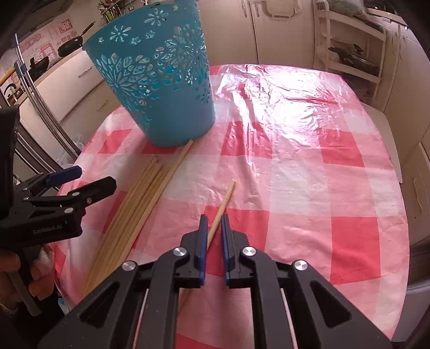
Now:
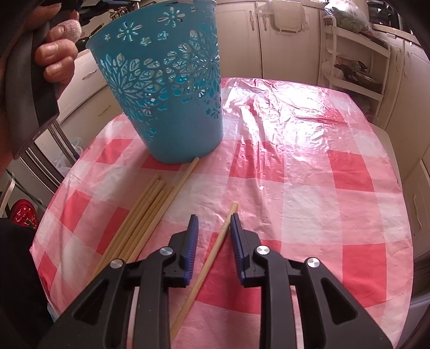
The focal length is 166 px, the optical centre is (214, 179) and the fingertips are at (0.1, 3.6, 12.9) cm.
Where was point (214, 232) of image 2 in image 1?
[207, 205]
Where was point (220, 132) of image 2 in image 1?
[212, 116]
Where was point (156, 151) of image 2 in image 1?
[153, 136]
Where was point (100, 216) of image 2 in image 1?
[104, 201]
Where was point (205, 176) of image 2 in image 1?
[198, 156]
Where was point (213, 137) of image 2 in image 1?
[205, 121]
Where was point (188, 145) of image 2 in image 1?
[182, 129]
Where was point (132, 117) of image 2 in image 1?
[129, 108]
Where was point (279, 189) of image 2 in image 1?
[267, 165]
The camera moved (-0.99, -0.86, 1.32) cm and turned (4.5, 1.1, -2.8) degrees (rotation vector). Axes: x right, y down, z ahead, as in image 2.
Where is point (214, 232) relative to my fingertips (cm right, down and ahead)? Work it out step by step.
In image 1: (207, 205)
Lens distortion: too large to triangulate
Depth by eye ≈ 12.6 cm
Right of the camera = (x - centre x) · depth / focal length = (214 - 214) · 12.6 / 166 = 0.0 cm
Down from the camera = (y - centre y) · depth / focal length = (232 - 179) · 12.6 / 166 = 4.0 cm
Offset = (right, down, depth) - fingertips = (0.0, 4.0, 12.6) - (0.1, 3.6, 12.9) = (-0.1, 0.4, -0.3) cm
Between the fingers? yes
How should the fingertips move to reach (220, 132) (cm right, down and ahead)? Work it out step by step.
In image 1: (212, 116)
Lens distortion: small
With the camera's turn undone = (212, 116) rotated by (-4.5, -1.1, 2.8) degrees = (212, 130)
Shift in x = 212 - 220 = -8 px, too small to triangulate
Depth by eye ≈ 18.3 cm
Right of the camera ≈ 0.6 cm
Down from the camera ≈ -5.4 cm
Offset = (right, down, depth) - fingertips = (0.6, -5.4, 18.3) - (0.1, 3.6, 12.9) = (0.5, -9.0, 5.4) cm
Between the fingers? no
